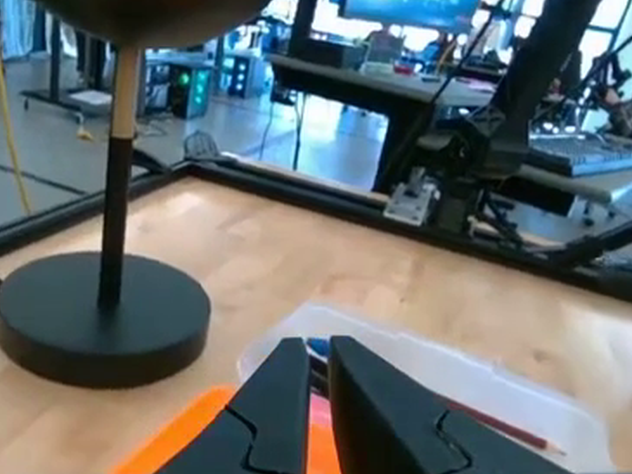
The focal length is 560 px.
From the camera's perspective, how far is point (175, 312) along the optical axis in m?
0.396

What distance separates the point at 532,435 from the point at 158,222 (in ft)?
1.384

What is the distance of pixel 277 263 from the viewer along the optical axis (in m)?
0.582

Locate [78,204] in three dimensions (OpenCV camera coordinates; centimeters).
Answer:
(-25.0, -3.4, 56.9)

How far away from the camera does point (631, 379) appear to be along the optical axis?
517 millimetres

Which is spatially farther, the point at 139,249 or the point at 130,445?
the point at 139,249

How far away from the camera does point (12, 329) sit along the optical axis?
1.092 ft

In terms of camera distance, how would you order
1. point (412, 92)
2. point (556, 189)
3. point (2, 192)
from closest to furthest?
1. point (556, 189)
2. point (412, 92)
3. point (2, 192)

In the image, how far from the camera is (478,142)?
68.1cm

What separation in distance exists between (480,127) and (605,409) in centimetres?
34.7

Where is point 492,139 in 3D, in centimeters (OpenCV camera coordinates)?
(20.1, -11.2, 67.0)

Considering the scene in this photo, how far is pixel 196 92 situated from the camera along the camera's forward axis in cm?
524.8

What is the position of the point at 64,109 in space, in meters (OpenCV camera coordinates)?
(-2.187, -1.109, 4.713)

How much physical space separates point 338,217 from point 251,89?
5221 mm

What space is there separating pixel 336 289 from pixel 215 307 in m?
0.136

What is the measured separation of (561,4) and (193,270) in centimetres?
46.0

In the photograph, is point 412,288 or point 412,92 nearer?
point 412,288

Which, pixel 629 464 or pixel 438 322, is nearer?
pixel 629 464

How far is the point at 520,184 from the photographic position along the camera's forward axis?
1.017 metres

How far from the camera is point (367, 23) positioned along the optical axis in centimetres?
128.1

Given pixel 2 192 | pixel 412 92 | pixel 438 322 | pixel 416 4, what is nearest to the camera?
pixel 438 322

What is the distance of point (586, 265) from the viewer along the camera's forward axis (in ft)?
2.410

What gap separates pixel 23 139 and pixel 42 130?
0.301 meters
